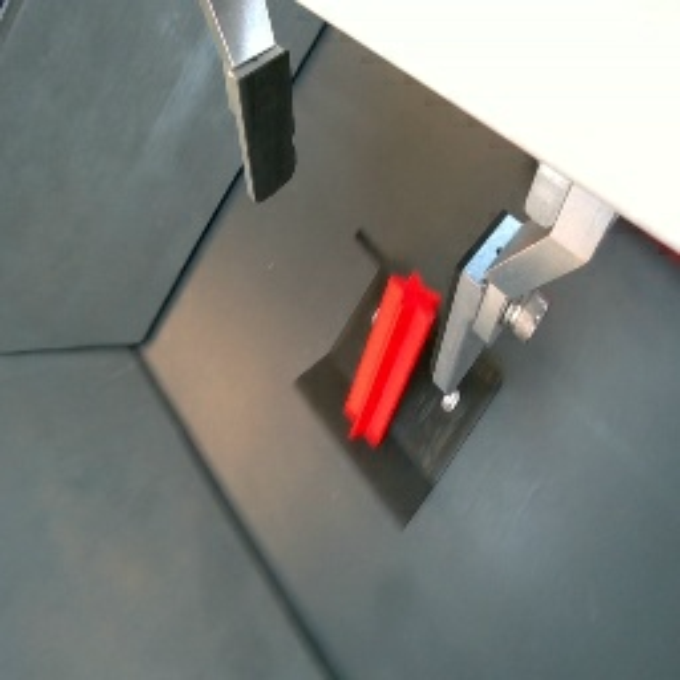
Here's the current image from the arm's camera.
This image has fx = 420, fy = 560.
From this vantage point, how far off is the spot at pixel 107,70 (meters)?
The camera is 0.369 meters from the spot at pixel 107,70.
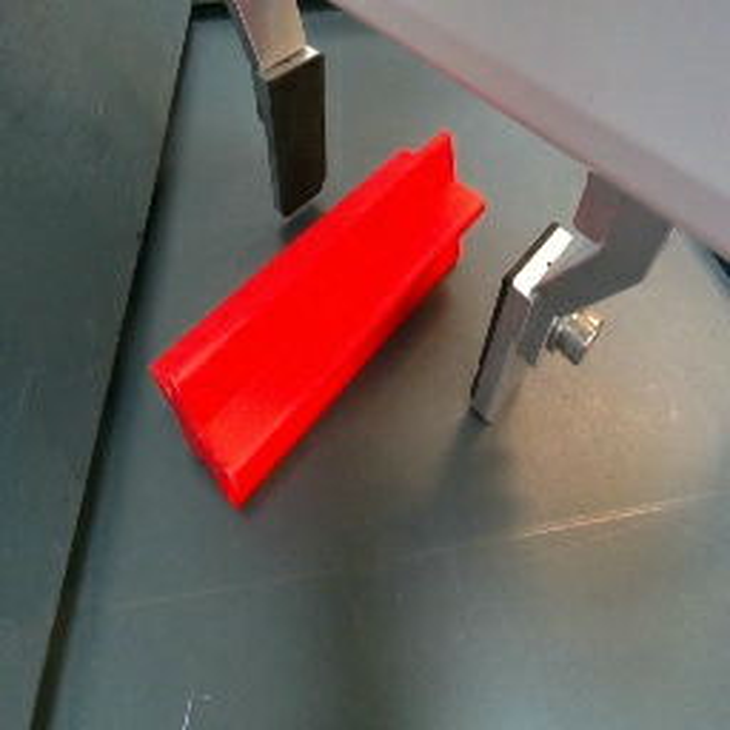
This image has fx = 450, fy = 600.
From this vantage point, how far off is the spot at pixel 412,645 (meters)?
The camera is 0.101 meters from the spot at pixel 412,645.
